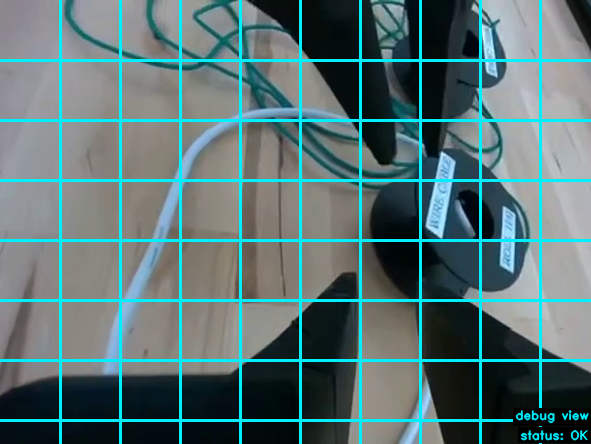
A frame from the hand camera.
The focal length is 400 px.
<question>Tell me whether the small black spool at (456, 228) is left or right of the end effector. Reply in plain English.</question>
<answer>Right!</answer>
